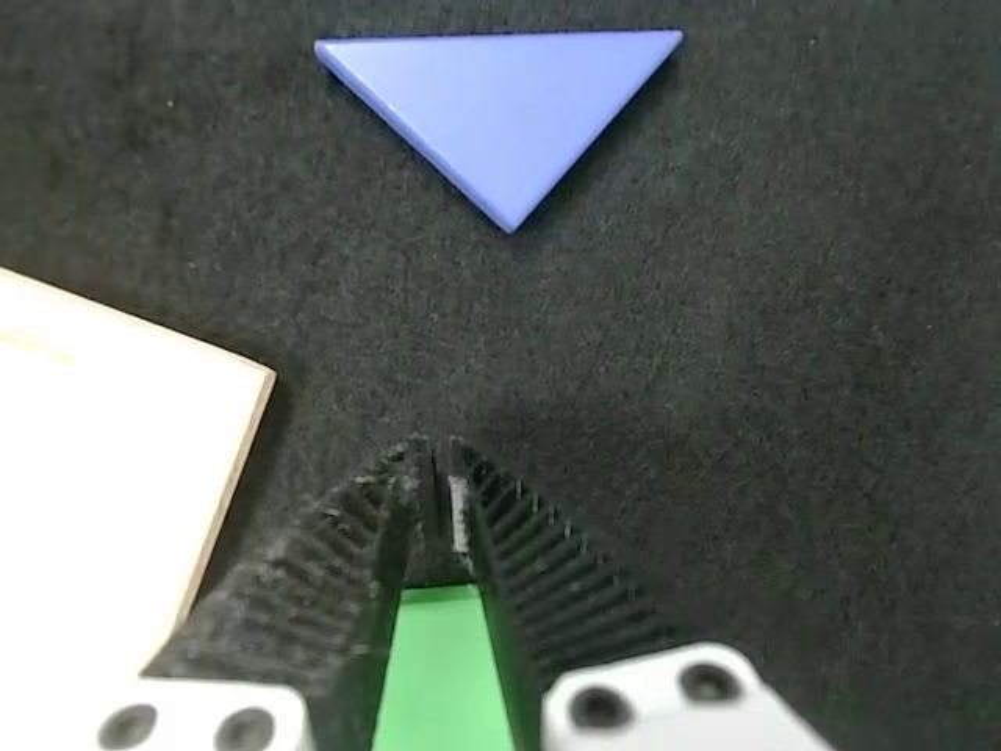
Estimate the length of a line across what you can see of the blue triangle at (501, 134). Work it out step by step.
True size ≈ 3.5 cm
Endpoints: (498, 35), (504, 231)
Size in pixels = √((504 - 498)² + (231 - 35)²) = 196 px
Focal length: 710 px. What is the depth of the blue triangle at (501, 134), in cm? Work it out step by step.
Distance = focal length · true size / size in pixels = 710 · 3.5 / 196 = 12.7 cm
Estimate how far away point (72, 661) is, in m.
0.133
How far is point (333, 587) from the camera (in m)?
0.093
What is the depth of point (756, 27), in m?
0.140
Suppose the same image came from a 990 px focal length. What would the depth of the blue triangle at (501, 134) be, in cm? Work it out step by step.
Distance = focal length · true size / size in pixels = 990 · 3.5 / 196 = 17.7 cm
